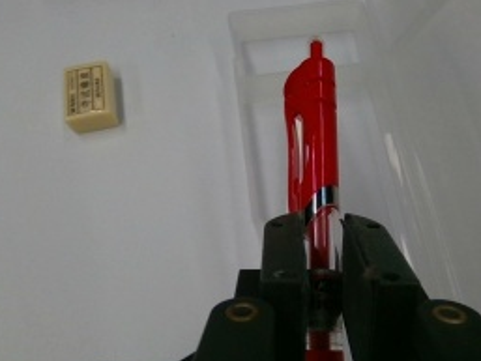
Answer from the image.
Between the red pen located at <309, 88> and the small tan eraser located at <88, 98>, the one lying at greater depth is the small tan eraser.
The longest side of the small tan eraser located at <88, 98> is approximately 3.5 cm.
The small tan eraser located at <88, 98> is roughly 2.4 cm across.
